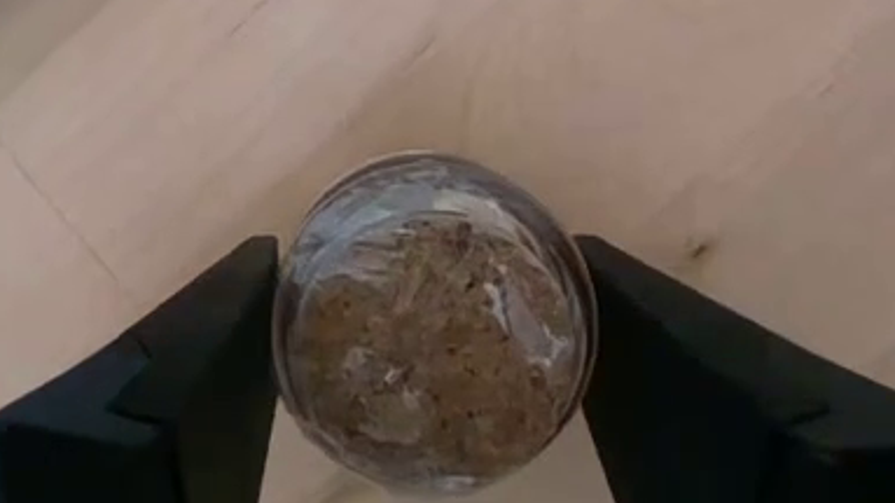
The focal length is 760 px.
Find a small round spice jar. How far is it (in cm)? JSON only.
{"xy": [433, 340], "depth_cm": 8.4}
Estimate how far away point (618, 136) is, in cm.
13.6
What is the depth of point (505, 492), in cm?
13.8
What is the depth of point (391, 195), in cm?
8.8
